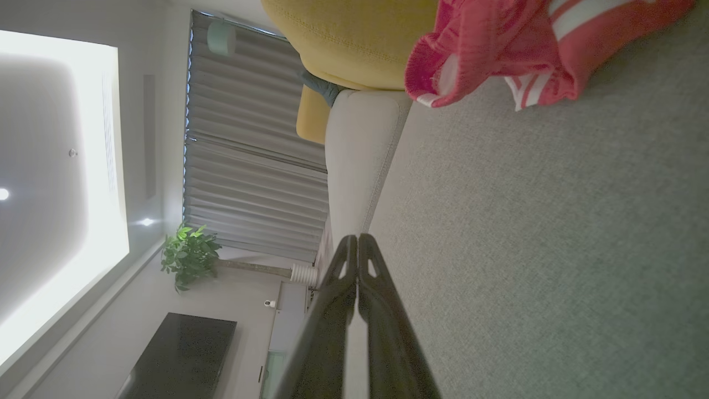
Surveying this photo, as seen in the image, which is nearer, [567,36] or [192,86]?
[567,36]

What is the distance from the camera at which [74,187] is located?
2230 millimetres

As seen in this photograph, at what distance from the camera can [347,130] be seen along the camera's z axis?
1.20 m

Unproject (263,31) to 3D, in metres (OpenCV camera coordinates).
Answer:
(-1.076, -2.234, 3.158)

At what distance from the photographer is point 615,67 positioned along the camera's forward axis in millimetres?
125

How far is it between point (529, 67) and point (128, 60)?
3.83 m

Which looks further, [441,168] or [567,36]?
[441,168]

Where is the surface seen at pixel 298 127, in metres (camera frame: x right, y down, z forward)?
(-0.596, -0.989, 2.872)

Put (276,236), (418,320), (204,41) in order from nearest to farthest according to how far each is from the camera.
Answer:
(418,320) → (204,41) → (276,236)

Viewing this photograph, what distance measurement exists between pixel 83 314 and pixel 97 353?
21.32 inches

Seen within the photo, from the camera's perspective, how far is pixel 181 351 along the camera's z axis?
2569 mm

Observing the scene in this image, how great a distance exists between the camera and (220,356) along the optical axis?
8.663ft

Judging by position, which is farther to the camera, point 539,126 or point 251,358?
point 251,358

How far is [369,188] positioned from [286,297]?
2.83m

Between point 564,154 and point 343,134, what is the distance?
1.21 m

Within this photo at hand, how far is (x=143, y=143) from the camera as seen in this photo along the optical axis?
3199 mm

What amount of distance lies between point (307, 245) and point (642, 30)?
4483 mm

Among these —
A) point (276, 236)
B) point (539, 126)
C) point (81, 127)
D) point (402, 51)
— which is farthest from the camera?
point (276, 236)

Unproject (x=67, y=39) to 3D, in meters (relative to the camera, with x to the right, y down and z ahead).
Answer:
(-2.238, -1.422, 1.963)

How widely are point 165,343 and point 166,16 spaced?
3589mm

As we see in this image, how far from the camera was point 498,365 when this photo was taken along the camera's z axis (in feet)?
0.53

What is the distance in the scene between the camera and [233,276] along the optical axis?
12.223 feet

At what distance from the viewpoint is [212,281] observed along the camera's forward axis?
3.55 m
